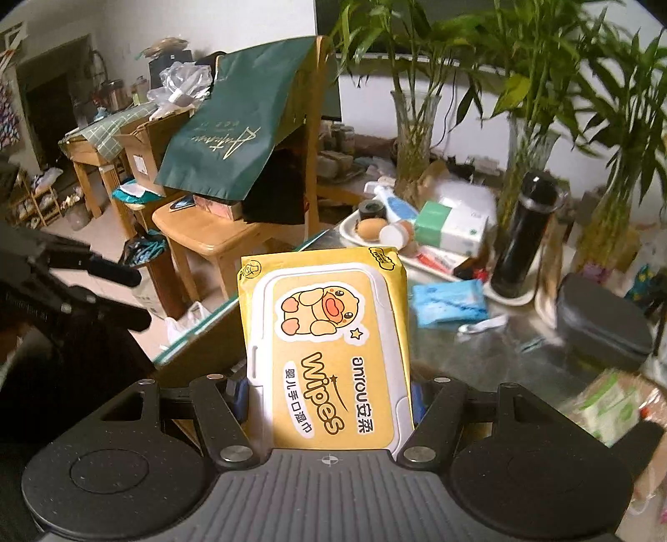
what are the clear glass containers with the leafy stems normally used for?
Holding plants in water

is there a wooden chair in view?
Yes, there is

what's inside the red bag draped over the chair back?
The bag on the chair back is dark green, not red, and its contents can't be seen.

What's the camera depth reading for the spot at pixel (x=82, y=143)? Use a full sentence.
Looking through the camera, the spot at pixel (x=82, y=143) is about 109.6 centimeters away.

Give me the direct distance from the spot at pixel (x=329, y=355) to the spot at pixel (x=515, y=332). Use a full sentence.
The actual distance between the spot at pixel (x=329, y=355) and the spot at pixel (x=515, y=332) is close to 47.1 centimeters.

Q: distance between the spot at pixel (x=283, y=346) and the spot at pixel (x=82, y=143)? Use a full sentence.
Between the spot at pixel (x=283, y=346) and the spot at pixel (x=82, y=143), the distance is 178.4 centimeters.

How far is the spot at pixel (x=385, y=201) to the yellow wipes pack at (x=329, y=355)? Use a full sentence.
The spot at pixel (x=385, y=201) and the yellow wipes pack at (x=329, y=355) sit about 64.1 centimeters from each other.

